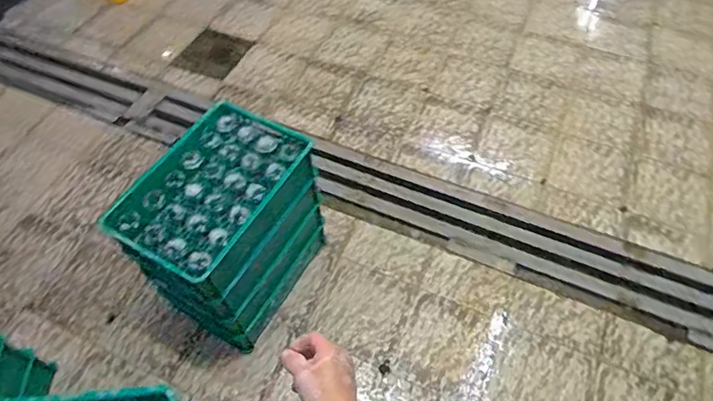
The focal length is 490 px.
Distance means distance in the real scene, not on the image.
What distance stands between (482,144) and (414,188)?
0.376 m

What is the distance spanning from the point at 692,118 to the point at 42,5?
9.691 ft

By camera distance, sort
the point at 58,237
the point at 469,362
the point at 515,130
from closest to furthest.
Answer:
1. the point at 469,362
2. the point at 58,237
3. the point at 515,130

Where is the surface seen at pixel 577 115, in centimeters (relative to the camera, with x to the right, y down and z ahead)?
(97.5, -37.5, 212.0)

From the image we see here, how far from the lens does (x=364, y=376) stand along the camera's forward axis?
60.21 inches

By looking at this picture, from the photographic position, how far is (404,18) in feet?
8.397

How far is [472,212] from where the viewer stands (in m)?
1.851

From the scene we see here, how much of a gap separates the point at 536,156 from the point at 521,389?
0.926 m

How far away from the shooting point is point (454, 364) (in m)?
1.553

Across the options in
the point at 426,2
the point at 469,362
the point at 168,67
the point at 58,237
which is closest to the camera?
the point at 469,362

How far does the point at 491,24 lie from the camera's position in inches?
99.05

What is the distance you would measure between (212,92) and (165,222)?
1.169 meters

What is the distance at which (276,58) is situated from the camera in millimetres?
2323

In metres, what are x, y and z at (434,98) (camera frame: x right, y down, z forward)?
(0.352, -0.463, 2.186)

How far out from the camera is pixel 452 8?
258.8cm

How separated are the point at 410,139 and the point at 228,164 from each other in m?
0.918

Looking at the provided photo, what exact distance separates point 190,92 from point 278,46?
0.476 metres

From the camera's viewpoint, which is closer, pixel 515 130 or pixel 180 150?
pixel 180 150

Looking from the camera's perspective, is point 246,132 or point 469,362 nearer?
point 246,132

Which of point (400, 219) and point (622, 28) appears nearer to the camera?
point (400, 219)

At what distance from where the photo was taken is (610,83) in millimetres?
2238

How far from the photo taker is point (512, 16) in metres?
2.555

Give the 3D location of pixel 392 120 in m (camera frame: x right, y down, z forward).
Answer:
(0.159, -0.348, 2.117)
